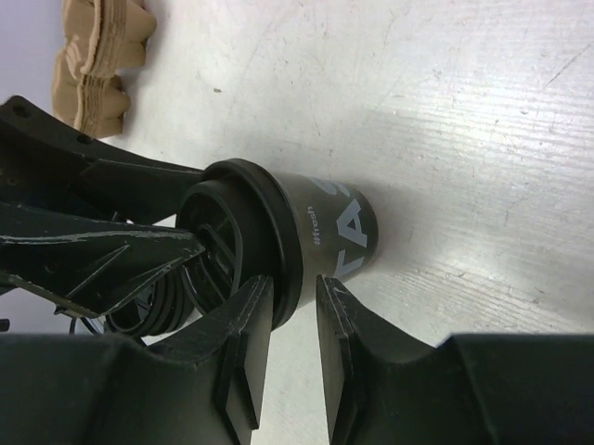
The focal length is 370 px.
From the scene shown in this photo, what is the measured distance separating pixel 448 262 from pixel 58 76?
0.501 metres

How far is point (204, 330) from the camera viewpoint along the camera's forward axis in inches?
3.34

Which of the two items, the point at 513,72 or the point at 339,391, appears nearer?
the point at 339,391

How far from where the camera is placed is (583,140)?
158mm

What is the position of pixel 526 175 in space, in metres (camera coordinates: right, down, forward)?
(0.111, -0.022, 0.173)

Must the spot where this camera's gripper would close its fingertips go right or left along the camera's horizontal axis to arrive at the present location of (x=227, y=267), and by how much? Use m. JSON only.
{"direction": "left", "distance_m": 0.029}

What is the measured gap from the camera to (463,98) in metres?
0.190

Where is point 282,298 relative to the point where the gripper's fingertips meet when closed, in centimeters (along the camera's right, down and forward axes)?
(-0.2, 1.4, 0.6)

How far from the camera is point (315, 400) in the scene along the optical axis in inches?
11.15

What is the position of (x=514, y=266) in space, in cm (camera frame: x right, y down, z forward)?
(10.9, 2.3, 18.0)

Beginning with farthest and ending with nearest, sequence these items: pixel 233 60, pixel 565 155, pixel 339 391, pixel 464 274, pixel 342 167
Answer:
pixel 233 60 > pixel 342 167 > pixel 464 274 > pixel 565 155 > pixel 339 391

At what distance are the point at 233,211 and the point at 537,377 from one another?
127 mm

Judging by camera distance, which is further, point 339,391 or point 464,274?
point 464,274

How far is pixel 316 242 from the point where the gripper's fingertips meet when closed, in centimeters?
2.1

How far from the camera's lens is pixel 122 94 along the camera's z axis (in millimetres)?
453

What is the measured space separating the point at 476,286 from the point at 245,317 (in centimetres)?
14.8

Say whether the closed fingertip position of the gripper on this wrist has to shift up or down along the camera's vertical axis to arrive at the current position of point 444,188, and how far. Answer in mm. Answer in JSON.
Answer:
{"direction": "up", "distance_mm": 37}

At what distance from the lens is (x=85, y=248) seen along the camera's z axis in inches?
6.95

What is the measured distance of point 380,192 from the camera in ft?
0.748

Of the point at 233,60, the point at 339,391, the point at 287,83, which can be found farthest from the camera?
the point at 233,60

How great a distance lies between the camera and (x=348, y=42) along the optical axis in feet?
0.769

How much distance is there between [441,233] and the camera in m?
0.204

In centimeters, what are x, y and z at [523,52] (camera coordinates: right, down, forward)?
(10.8, -8.0, 17.0)

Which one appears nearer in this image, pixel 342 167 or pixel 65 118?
pixel 342 167

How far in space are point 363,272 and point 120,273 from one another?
0.147m

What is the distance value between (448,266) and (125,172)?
0.186 metres

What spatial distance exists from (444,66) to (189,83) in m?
0.256
